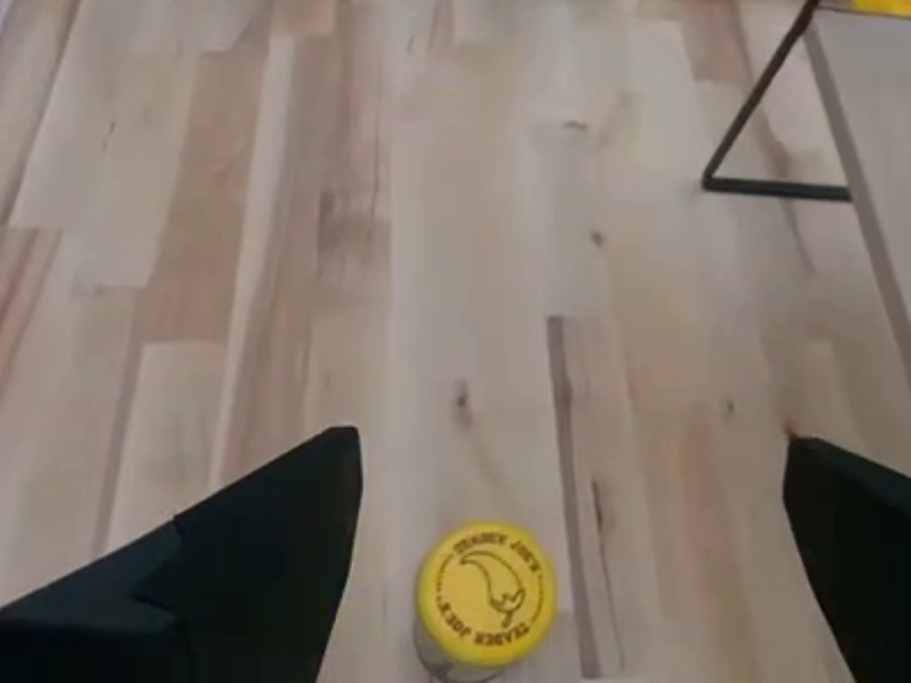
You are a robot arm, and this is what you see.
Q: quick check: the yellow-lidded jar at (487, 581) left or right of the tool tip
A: left
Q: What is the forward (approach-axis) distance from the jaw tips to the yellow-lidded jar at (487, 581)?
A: approx. 4.4 in
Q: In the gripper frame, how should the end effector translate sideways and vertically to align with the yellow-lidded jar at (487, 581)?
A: left 0.7 in and down 4.4 in
